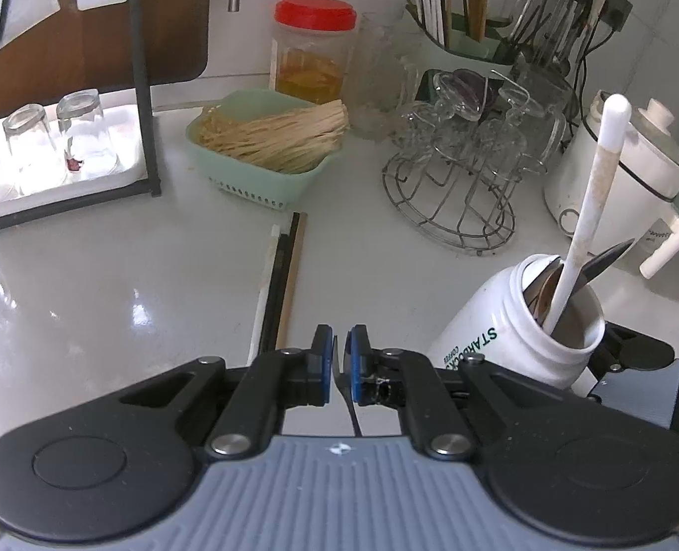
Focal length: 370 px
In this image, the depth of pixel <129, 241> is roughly 0.304m.
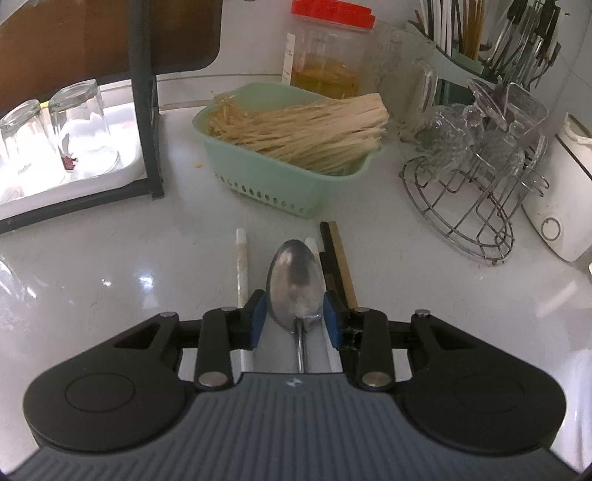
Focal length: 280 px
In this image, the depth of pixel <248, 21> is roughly 0.259m.
